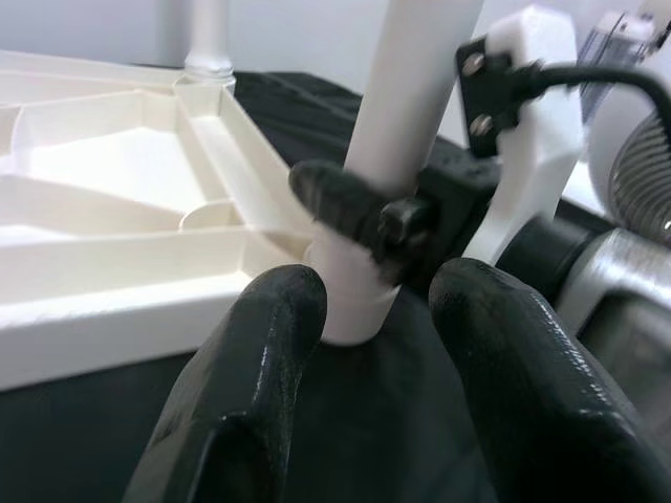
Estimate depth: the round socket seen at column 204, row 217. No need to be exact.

0.25 meters

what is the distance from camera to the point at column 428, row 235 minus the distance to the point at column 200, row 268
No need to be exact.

-0.05 meters

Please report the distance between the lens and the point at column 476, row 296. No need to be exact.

0.07 meters

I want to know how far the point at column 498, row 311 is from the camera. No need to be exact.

0.07 meters

